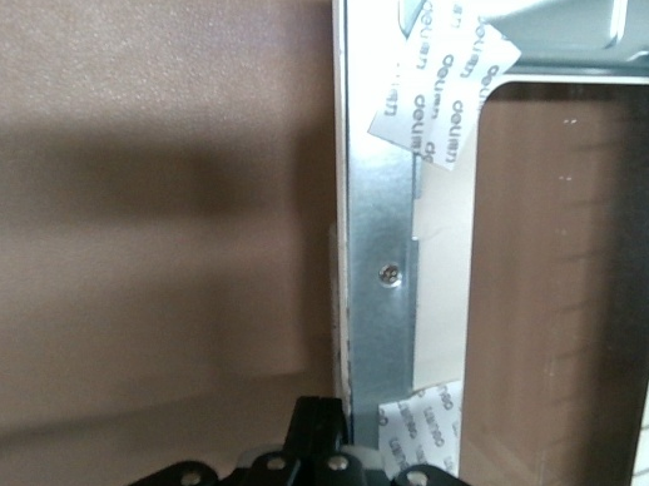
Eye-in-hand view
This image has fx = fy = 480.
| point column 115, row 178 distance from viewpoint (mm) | 146 |
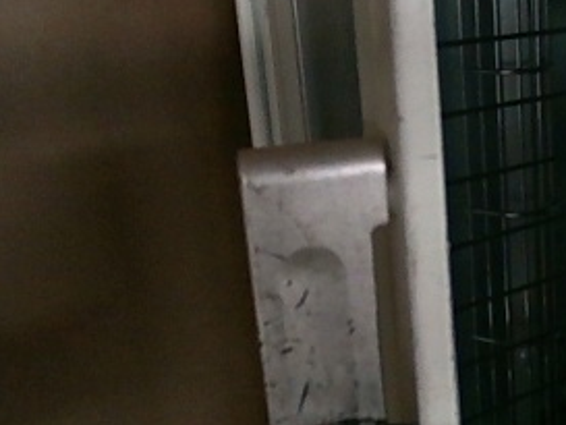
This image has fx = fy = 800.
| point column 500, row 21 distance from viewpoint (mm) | 319 |
